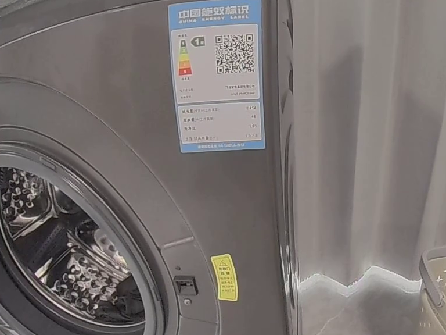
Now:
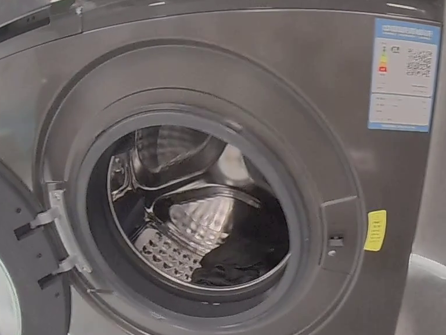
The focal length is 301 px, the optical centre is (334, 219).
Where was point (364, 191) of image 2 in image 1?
[198, 231]
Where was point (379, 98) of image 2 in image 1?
[187, 111]
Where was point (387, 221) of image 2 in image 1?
[235, 266]
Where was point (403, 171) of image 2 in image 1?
[242, 204]
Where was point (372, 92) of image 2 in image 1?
[177, 104]
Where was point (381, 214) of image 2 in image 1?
[225, 259]
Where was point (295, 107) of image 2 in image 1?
[101, 136]
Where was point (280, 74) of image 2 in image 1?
[77, 99]
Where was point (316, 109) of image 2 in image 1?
[120, 135]
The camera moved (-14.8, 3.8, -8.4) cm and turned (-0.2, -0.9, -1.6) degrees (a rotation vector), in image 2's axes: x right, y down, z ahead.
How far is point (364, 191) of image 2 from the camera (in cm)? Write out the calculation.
Same point in image 1: (198, 231)
Lens distortion: too large to triangulate
Depth by eye ≈ 33.4 cm
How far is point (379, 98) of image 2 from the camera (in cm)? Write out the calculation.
Same point in image 1: (187, 111)
Lens distortion: too large to triangulate
Depth by eye ≈ 28.9 cm
